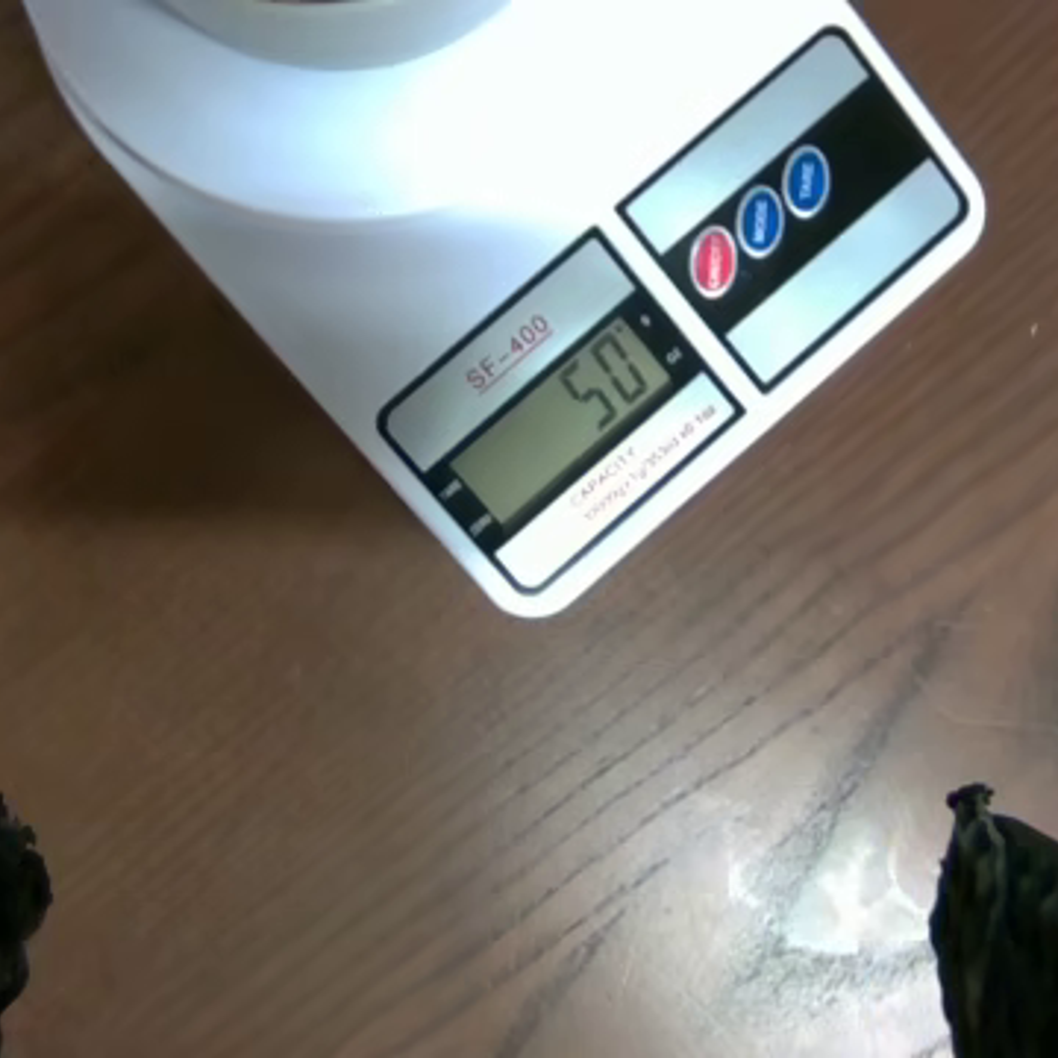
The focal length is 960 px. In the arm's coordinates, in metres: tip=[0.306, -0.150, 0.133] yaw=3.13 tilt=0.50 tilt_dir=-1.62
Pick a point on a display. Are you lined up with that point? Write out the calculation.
Display: at (589, 398)
Spot straight below the gripper: (480, 693)
Offset right in the image ≈ 0.025 m
Offset up in the image ≈ 0.069 m
Image right, in the arm's axes = (cos(yaw), sin(yaw)) = (cos(3.13), sin(3.13)) = (-1.000, 0.012)
Image up, in the arm's axes = (-sin(yaw), cos(yaw)) = (-0.012, -1.000)
Move = offset right × image right + offset up × image up = 0.025 × (-1.000, 0.012) + 0.069 × (-0.012, -1.000) = (-0.026, -0.069) m
New position = tip + move = (0.306, -0.150) + (-0.026, -0.069) = (0.280, -0.219) m
Distance to move = √((-0.026)² + (-0.069)²) = 0.074 m
Lined up (within 0.02 m)? 0.074 ≥ 0.02, so no
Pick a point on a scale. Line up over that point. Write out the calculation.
Scale: at (562, 224)
Spot straight below the gripper: (480, 693)
Offset right in the image ≈ 0.018 m
Offset up in the image ≈ 0.108 m
Image right, in the arm's axes = (cos(yaw), sin(yaw)) = (cos(3.13), sin(3.13)) = (-1.000, 0.012)
Image up, in the arm's axes = (-sin(yaw), cos(yaw)) = (-0.012, -1.000)
Move = offset right × image right + offset up × image up = 0.018 × (-1.000, 0.012) + 0.108 × (-0.012, -1.000) = (-0.019, -0.108) m
New position = tip + move = (0.306, -0.150) + (-0.019, -0.108) = (0.287, -0.258) m
Distance to move = √((-0.019)² + (-0.108)²) = 0.110 m
Lined up to begin with (within 0.02 m)? 0.110 ≥ 0.02, so no
